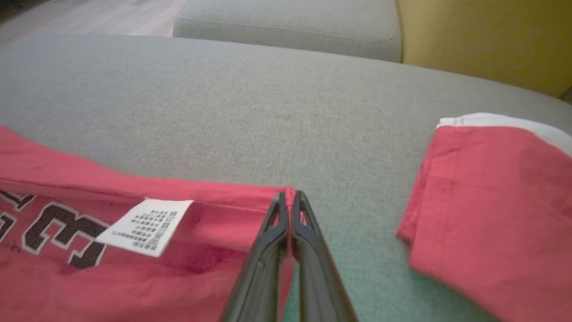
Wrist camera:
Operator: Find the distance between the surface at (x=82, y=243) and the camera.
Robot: 0.155 m.
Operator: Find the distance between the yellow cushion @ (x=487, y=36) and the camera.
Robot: 0.359 m.
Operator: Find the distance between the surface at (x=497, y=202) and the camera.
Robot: 0.137 m.
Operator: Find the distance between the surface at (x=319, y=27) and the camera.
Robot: 0.483 m.
